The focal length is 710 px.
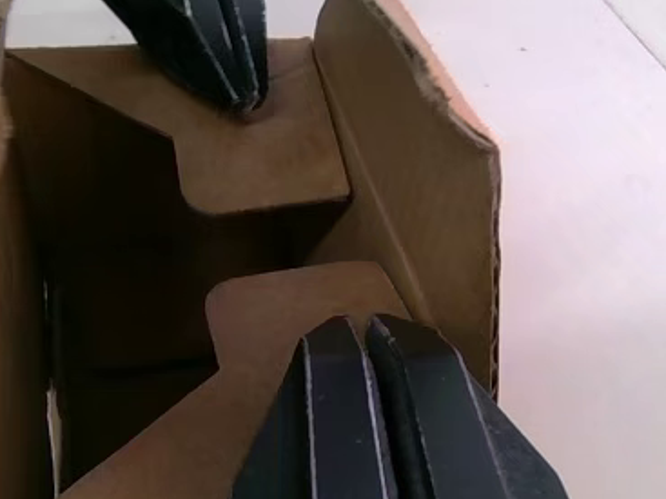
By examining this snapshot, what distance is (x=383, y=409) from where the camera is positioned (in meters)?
0.075

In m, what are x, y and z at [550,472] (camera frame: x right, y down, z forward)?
(0.020, 0.021, 0.066)

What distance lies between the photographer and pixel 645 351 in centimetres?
19.6

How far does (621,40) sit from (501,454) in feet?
0.877

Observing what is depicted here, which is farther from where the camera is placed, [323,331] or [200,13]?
[200,13]

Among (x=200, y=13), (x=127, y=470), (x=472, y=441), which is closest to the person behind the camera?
(x=472, y=441)

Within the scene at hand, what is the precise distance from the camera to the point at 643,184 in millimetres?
243

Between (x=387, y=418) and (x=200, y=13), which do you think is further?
(x=200, y=13)

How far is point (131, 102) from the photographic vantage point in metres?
0.142

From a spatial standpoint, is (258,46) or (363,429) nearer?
(363,429)

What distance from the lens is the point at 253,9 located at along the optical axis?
13.7cm

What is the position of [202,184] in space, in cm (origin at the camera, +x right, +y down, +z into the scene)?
(-2.4, -1.2, 13.2)

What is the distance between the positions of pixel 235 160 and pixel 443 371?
0.244ft

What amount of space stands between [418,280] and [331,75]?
51 mm

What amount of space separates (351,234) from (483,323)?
0.049m

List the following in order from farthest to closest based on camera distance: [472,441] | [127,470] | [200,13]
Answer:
[200,13] > [127,470] > [472,441]

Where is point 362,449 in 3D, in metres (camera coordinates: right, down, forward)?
(0.003, 0.018, 0.064)

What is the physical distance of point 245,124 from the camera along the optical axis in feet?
0.465

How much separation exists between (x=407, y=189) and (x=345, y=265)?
0.020 meters

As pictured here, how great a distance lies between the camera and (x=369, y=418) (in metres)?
0.068

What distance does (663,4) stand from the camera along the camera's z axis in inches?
12.32

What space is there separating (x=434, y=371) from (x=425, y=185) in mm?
40

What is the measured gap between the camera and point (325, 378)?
0.074 metres
